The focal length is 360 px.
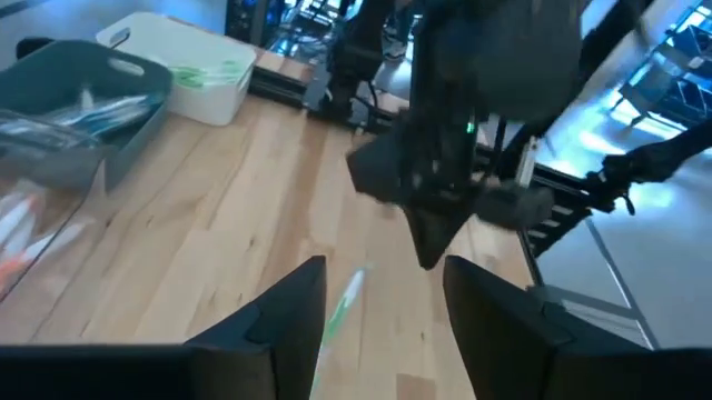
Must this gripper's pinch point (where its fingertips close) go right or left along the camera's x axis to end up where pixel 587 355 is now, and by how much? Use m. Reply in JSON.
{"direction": "right", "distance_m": 0.023}

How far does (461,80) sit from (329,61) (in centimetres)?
46.0

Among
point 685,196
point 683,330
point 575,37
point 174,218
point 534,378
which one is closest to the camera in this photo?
point 534,378

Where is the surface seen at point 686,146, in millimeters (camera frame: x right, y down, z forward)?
(612, -107, 664)

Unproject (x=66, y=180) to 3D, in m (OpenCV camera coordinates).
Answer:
(-0.315, -0.025, 0.384)

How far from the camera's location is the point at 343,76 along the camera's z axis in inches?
24.93

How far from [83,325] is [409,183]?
1.037 feet

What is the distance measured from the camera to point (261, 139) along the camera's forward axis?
1.906 feet

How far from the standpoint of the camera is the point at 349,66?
606 mm

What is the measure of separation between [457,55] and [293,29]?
105.18 inches

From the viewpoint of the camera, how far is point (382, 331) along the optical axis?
0.415 m

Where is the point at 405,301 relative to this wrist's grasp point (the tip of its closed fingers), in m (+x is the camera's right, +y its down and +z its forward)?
(0.049, 0.105, 0.345)

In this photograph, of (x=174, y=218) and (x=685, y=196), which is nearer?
(x=174, y=218)

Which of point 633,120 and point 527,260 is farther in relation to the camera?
point 633,120

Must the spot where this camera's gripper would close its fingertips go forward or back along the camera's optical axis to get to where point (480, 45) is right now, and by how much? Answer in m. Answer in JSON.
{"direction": "forward", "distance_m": 0.080}

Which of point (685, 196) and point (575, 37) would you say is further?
point (685, 196)

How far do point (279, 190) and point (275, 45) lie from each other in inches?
88.39

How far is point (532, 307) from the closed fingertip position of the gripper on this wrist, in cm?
4.5

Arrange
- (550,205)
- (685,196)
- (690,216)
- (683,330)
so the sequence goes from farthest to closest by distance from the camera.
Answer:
(685,196)
(690,216)
(683,330)
(550,205)

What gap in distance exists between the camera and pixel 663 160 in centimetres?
68.4

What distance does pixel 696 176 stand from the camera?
3632 mm

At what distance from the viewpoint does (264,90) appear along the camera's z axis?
657 millimetres

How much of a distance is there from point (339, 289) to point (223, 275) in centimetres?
13.5

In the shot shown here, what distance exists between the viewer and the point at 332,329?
398 millimetres

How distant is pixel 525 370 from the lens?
0.213ft

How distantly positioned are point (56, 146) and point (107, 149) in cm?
4.1

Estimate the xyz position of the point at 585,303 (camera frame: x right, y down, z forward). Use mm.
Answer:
(1162, 514, 1824)
